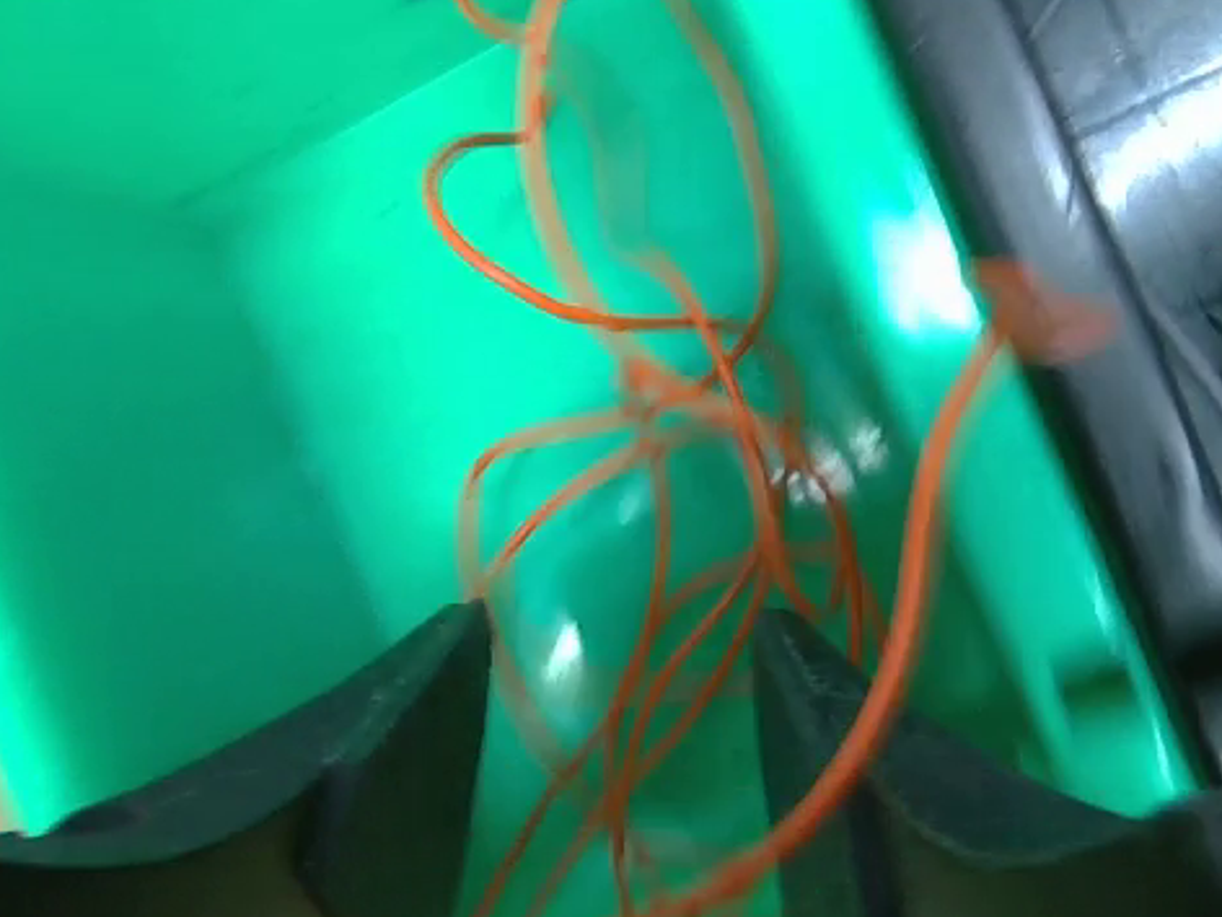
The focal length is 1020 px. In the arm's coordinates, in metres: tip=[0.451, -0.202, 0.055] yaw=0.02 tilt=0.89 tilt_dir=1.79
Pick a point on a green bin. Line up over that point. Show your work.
Green bin: at (198, 32)
Going straight down, the gripper lands at: (662, 604)
Gap right in the picture ≈ -0.054 m
Gap up in the picture ≈ 0.085 m
Picture right, in the arm's axes = (cos(yaw), sin(yaw)) = (cos(0.02), sin(0.02)) = (1.000, 0.020)
Picture up, in the arm's axes = (-sin(yaw), cos(yaw)) = (-0.020, 1.000)
Move = gap right × picture right + gap up × picture up = -0.054 × (1.000, 0.020) + 0.085 × (-0.020, 1.000) = (-0.056, 0.084) m
New position = tip + move = (0.451, -0.202) + (-0.056, 0.084) = (0.395, -0.118) m
Length of the move = √((-0.056)² + 0.084²) = 0.101 m
Lined up to begin with (within 0.02 m)? 0.101 ≥ 0.02, so no
